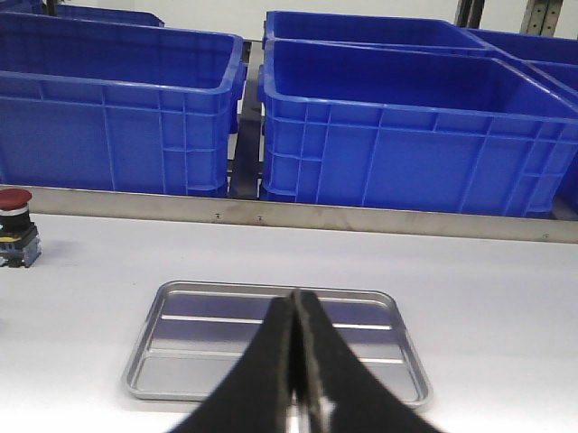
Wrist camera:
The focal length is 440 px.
[request] After going 110 mm forward, am I still short of the tray at (200,327)? Return a boolean.
[reply] true
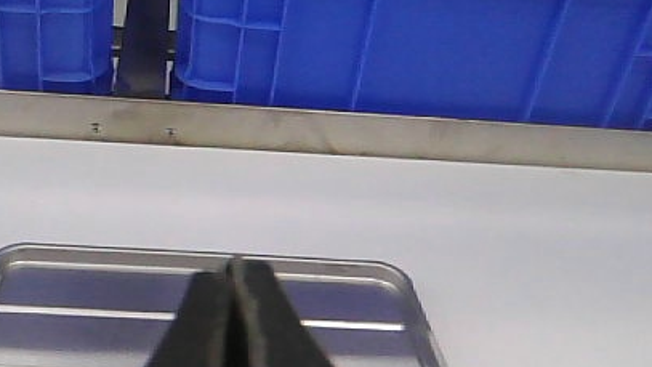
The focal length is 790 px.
[request] After going 100 mm forward, am I still short of the tray at (64,324)? Return a boolean.
[reply] true
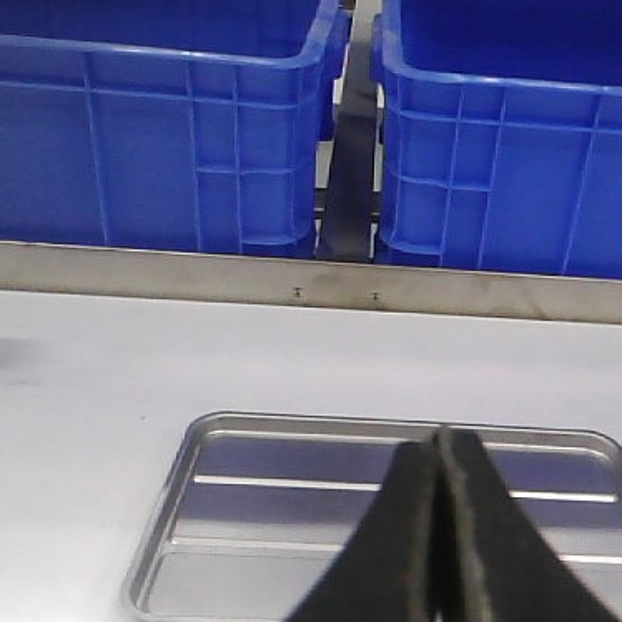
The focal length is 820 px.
[request] After going 130 mm forward, am I still short of the tray at (265,496)? Return a boolean.
[reply] true
